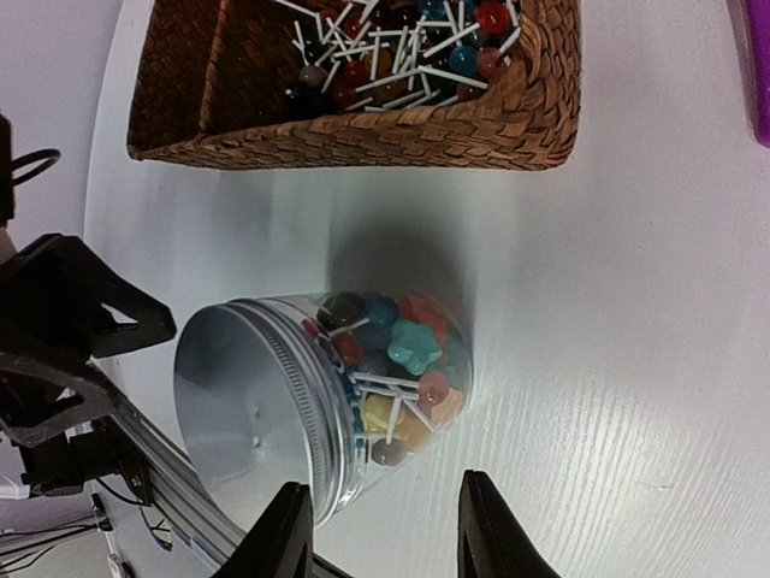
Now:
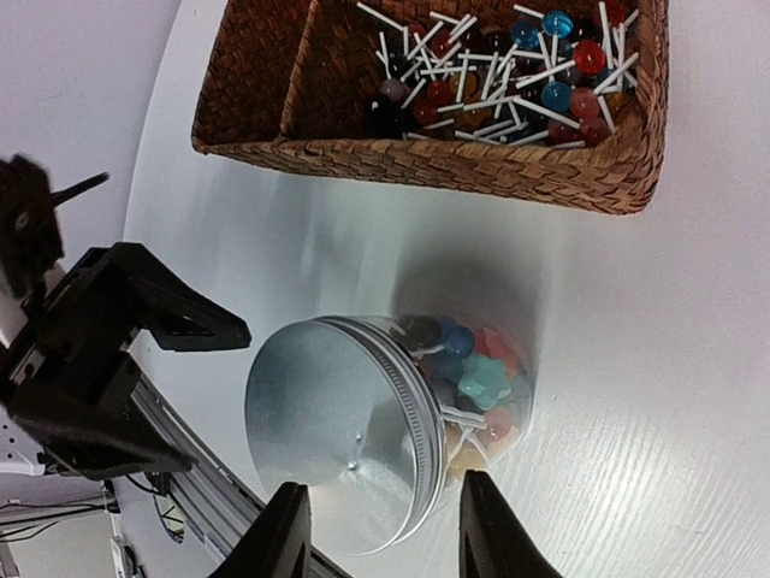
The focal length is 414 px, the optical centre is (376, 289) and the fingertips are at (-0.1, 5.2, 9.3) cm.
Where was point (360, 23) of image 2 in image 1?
[274, 15]
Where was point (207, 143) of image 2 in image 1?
[142, 150]
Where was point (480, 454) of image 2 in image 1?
[423, 422]
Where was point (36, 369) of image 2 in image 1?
out of view
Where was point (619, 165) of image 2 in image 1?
[510, 114]
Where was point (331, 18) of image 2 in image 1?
[244, 14]
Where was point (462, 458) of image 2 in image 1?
[409, 428]
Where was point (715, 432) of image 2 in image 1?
[666, 381]
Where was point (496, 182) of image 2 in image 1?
[407, 151]
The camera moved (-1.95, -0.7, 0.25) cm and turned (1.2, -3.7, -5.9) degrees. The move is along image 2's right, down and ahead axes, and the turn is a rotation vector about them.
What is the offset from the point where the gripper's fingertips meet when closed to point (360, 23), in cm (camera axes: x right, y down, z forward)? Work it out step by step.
Same point in image 1: (274, 15)
Lens distortion: too large to triangulate
Depth by eye ≈ 19.3 cm
Right of the camera ≈ -0.9 cm
Down from the camera ≈ -14.4 cm
Offset = (right, down, depth) − fingertips = (-0.9, -14.4, 19.3) − (-0.1, 5.2, 9.3) = (-0.8, -19.6, 10.0) cm
Would closing now pinch that exact spot? no
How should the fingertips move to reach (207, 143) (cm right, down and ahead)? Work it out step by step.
Same point in image 1: (142, 150)
Lens distortion: too large to triangulate
Depth by eye ≈ 24.2 cm
Right of the camera ≈ -11.0 cm
Down from the camera ≈ -9.4 cm
Offset = (right, down, depth) − fingertips = (-11.0, -9.4, 24.2) − (-0.1, 5.2, 9.3) = (-10.9, -14.6, 14.9) cm
Would closing now pinch that exact spot? no
